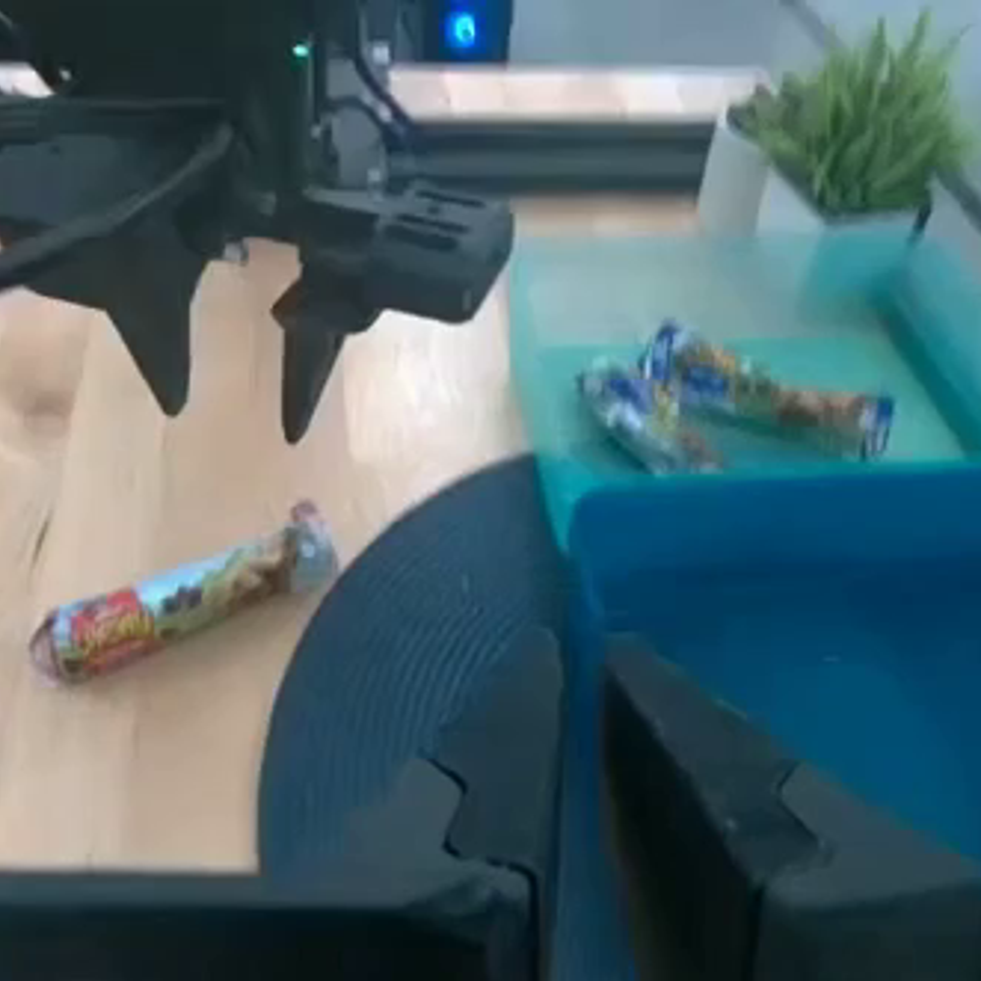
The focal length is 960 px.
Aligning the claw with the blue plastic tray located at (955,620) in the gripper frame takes 216 millimeters right and 148 millimeters down.
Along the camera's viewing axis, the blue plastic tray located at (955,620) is 459 millimeters out.
